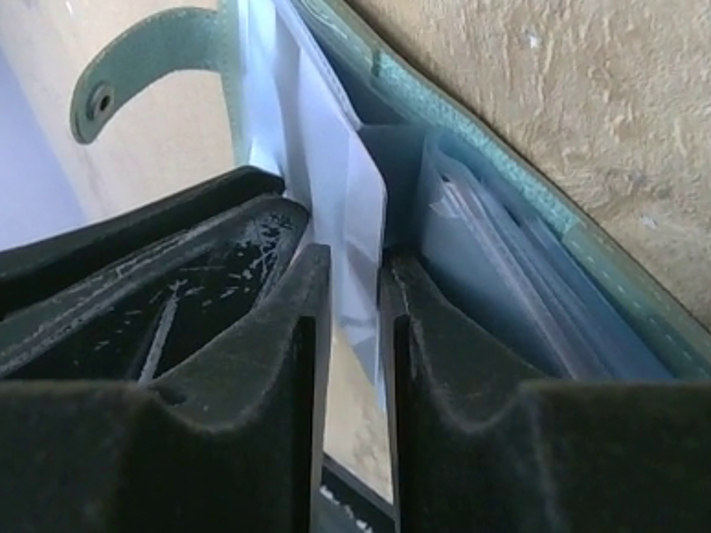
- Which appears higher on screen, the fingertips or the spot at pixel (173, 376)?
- the fingertips
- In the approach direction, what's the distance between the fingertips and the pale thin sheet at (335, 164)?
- 14 mm
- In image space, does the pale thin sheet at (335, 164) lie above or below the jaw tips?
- above
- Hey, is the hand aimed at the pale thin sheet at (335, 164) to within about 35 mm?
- yes
